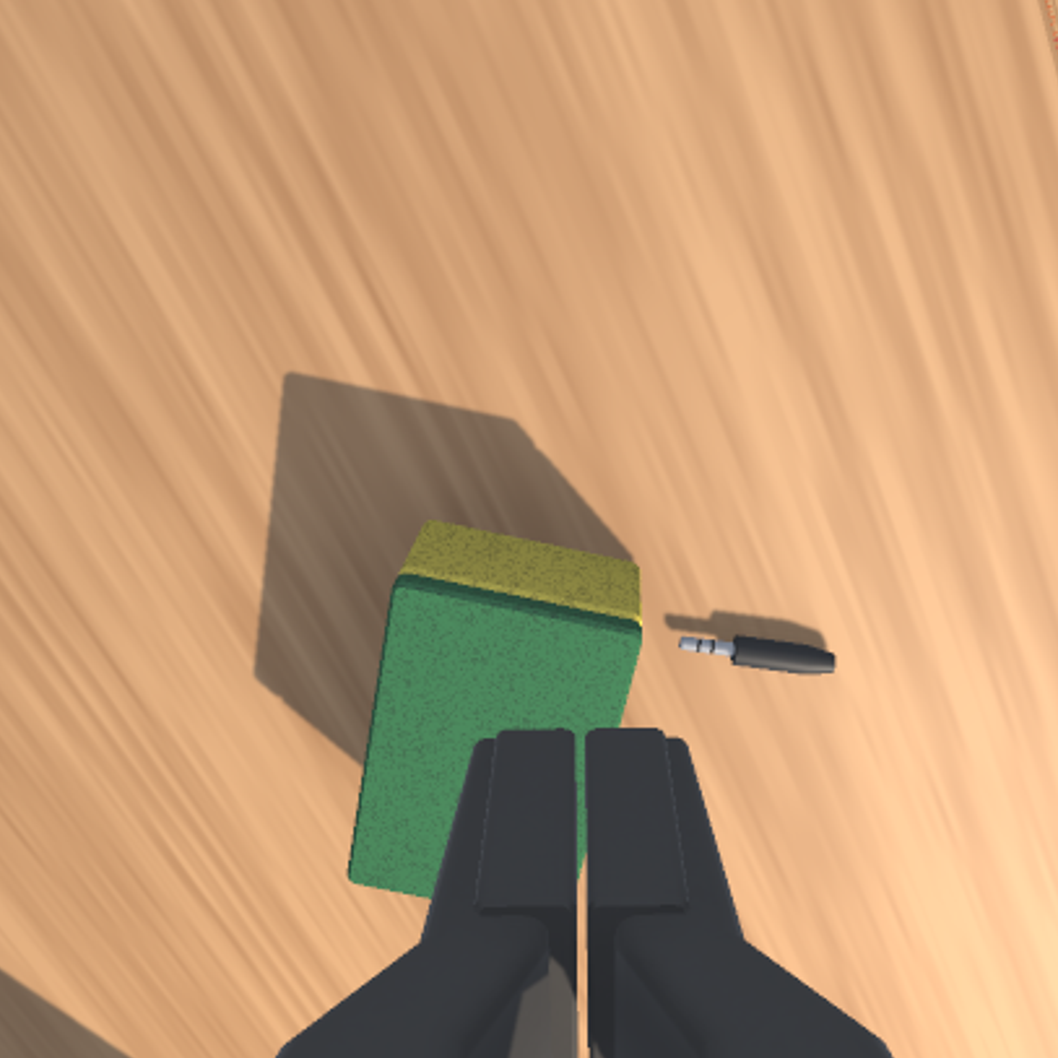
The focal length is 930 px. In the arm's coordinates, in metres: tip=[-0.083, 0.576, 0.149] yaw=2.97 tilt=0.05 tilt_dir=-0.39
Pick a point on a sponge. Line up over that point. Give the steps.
Sponge: pixel (482, 674)
Going straight down, the gripper lands at: (604, 444)
Offset right in the image ≈ -0.026 m
Offset up in the image ≈ -0.042 m
Image right, in the arm's axes = (cos(yaw), sin(yaw)) = (cos(2.97), sin(2.97)) = (-0.985, 0.171)
Image up, in the arm's axes = (-sin(yaw), cos(yaw)) = (-0.171, -0.985)
Move = offset right * image right + offset up * image up = -0.026 * (-0.985, 0.171) + (-0.042) * (-0.171, -0.985) = (0.033, 0.037) m
Target = tip + move = (-0.083, 0.576) + (0.033, 0.037) = (-0.050, 0.613) m
Length of the move = sqrt(0.033^2 + 0.037^2) = 0.050 m
Lined up to begin with (within 0.02 m)? 0.050 >= 0.02, so no
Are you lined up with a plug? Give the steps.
Plug: pixel (765, 653)
Going straight down, the gripper lands at: (604, 444)
Offset right in the image ≈ 0.041 m
Offset up in the image ≈ -0.053 m
Image right, in the arm's axes = (cos(yaw), sin(yaw)) = (cos(2.97), sin(2.97)) = (-0.985, 0.171)
Image up, in the arm's axes = (-sin(yaw), cos(yaw)) = (-0.171, -0.985)
Move = offset right * image right + offset up * image up = 0.041 * (-0.985, 0.171) + (-0.053) * (-0.171, -0.985) = (-0.031, 0.059) m
Target = tip + move = (-0.083, 0.576) + (-0.031, 0.059) = (-0.114, 0.635) m
Length of the move = sqrt((-0.031)^2 + 0.059^2) = 0.067 m
Lined up (within 0.02 m)? 0.067 >= 0.02, so no
